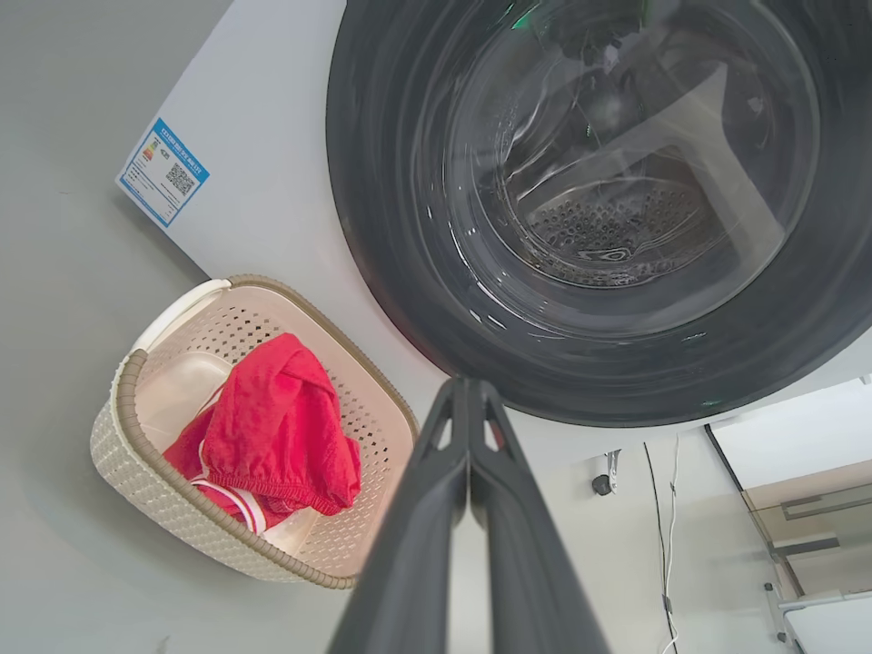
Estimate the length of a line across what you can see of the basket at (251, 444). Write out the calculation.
Physical size: about 24.0 cm
Endpoints: (199, 550), (318, 312)
Size in pixels = sqrt((318 - 199)^2 + (550 - 312)^2) = 266 px
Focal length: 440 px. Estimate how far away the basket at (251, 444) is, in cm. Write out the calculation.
Distance = focal length * physical size / size in pixels = 440 * 24.0 / 266 = 39.7 cm
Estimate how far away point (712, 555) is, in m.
2.17
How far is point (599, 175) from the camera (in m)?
0.41
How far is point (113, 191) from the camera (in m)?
0.49
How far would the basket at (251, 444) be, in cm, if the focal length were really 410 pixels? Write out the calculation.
Distance = focal length * physical size / size in pixels = 410 * 24.0 / 266 = 37.0 cm
